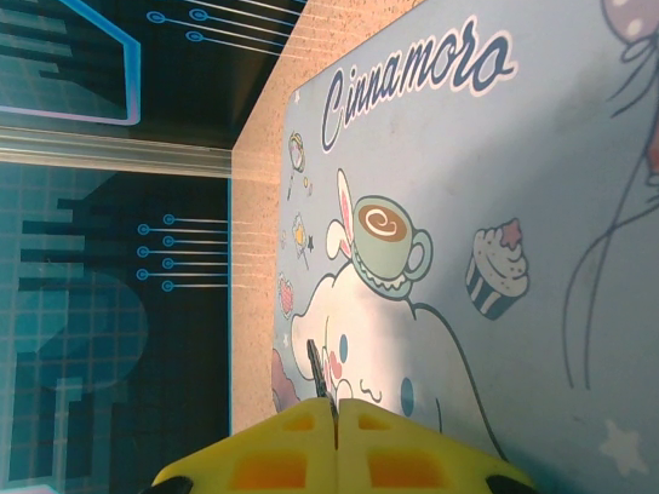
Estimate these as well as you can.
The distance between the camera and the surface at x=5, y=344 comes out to 0.674 m.
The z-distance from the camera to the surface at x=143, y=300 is 0.751 m.
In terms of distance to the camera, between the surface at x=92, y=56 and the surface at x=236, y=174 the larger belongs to the surface at x=236, y=174.
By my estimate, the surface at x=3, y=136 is 0.691 m from the camera.
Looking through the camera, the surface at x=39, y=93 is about 0.604 m away.
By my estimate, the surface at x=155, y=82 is 0.590 m from the camera.
